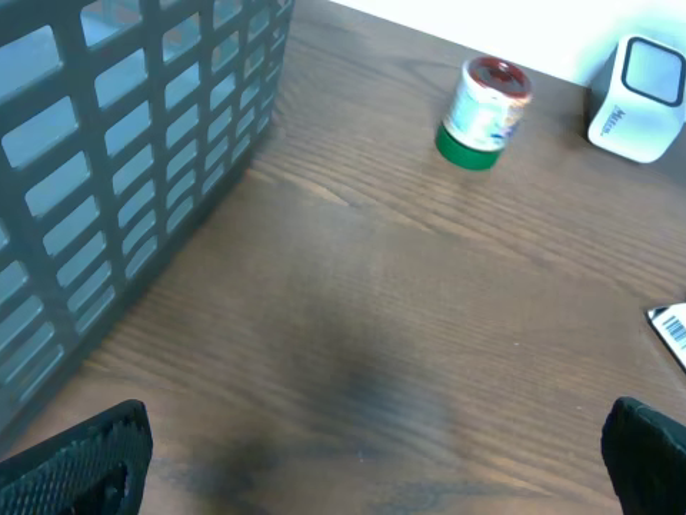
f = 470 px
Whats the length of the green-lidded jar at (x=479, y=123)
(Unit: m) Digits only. 0.097
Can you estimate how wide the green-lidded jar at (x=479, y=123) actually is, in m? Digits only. 0.059
